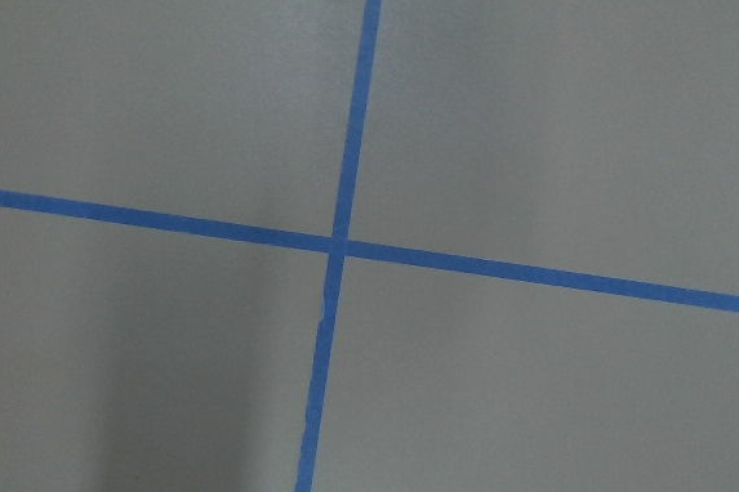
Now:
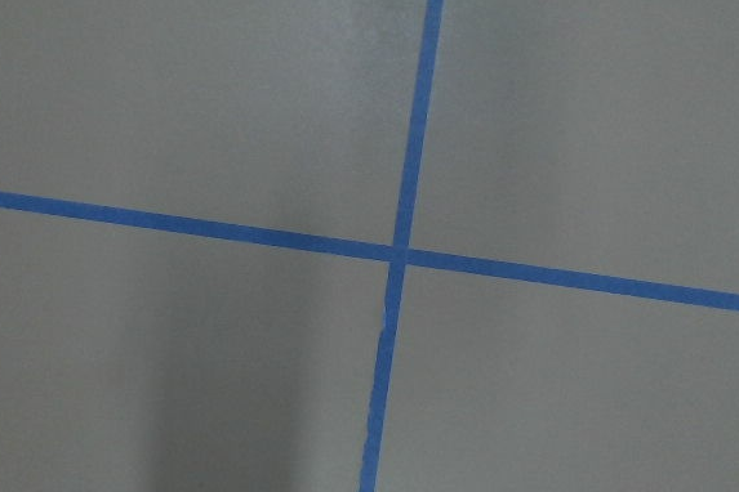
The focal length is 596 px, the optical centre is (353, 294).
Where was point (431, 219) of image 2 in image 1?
[370, 211]
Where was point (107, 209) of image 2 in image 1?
[42, 198]
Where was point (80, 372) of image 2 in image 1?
[13, 364]
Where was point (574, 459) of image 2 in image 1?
[509, 446]
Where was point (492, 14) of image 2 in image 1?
[430, 9]
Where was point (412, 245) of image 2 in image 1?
[350, 236]
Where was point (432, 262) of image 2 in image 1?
[371, 253]
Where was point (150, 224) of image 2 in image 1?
[85, 214]
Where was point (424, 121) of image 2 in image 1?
[364, 114]
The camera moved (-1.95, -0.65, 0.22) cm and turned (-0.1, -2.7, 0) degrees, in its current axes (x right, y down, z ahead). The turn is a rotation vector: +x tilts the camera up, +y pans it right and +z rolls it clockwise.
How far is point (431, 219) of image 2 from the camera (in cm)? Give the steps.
Match in image 1: (370, 211)
Lens distortion: small
Corrected for the turn = (370, 211) rotated by (0.1, 2.7, 0) degrees = (398, 210)
Shift in x = 398 - 431 = -33 px
Pixels from centre = 398 - 353 = 45 px
Depth = (focal length * move right - pixels from centre * move ahead) / shift = (596 * (-1.95) - 45 * 0.22) / (-33) = (-1162.2 - 9.9) / (-33) = -1172.1 / (-33) = 35.5 cm
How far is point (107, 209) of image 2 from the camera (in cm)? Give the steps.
Match in image 1: (42, 198)
Lens distortion: small
Corrected for the turn = (42, 198) rotated by (0.1, 2.7, 0) degrees = (77, 199)
Shift in x = 77 - 107 = -30 px
Pixels from centre = 77 - 353 = -276 px
Depth = (focal length * move right - pixels from centre * move ahead) / shift = (596 * (-1.95) - (-276) * 0.22) / (-30) = (-1162.2 - (-60.72)) / (-30) = -1101.48 / (-30) = 36.7 cm
